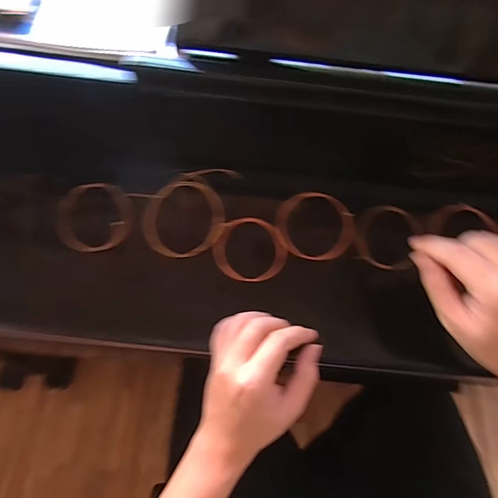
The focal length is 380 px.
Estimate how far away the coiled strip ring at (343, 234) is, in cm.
38.7
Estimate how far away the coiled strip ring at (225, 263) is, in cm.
37.3
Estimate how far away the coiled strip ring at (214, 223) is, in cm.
37.6
